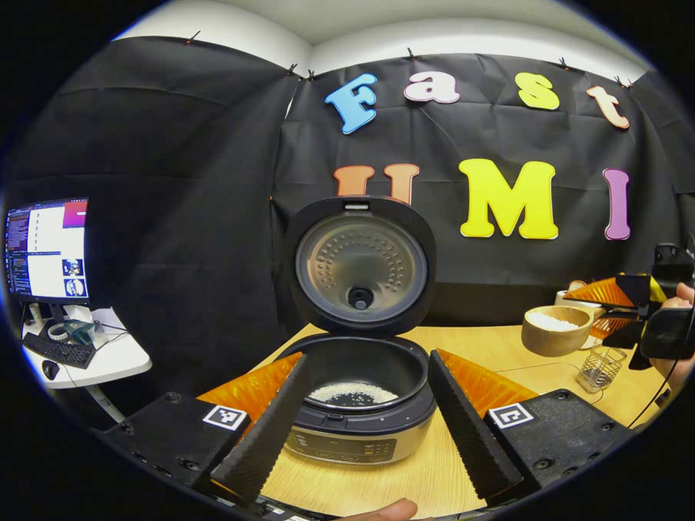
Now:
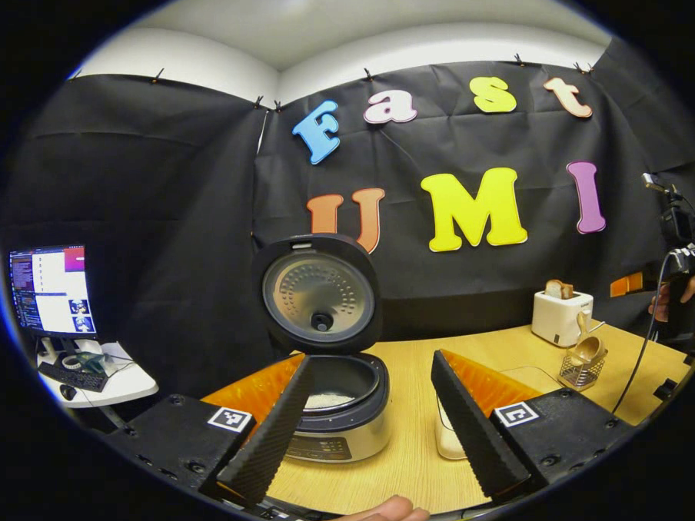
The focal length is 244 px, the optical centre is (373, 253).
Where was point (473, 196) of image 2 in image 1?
[511, 185]
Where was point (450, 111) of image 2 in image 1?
[493, 100]
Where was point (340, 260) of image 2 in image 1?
[397, 227]
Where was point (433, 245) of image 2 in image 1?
[465, 229]
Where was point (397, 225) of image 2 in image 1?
[429, 204]
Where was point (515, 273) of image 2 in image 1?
[542, 269]
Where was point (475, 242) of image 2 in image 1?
[507, 232]
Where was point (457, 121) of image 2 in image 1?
[499, 110]
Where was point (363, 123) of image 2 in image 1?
[402, 99]
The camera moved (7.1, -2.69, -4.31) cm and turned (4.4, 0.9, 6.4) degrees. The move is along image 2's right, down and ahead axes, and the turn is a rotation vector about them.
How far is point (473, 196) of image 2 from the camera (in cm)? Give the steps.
Match in image 1: (511, 185)
Lens distortion: too large to triangulate
Depth ~ 71.7 cm
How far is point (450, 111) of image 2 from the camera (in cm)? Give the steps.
Match in image 1: (493, 100)
Lens distortion: too large to triangulate
Depth ~ 73.0 cm
